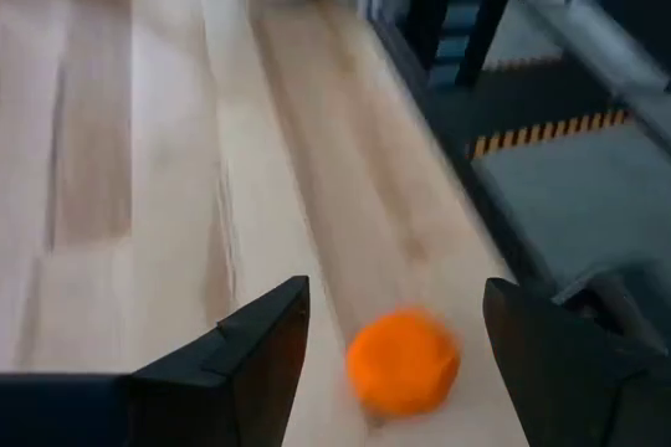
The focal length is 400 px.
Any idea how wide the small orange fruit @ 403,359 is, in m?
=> About 0.044 m
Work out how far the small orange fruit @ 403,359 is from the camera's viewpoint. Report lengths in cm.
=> About 15.6 cm
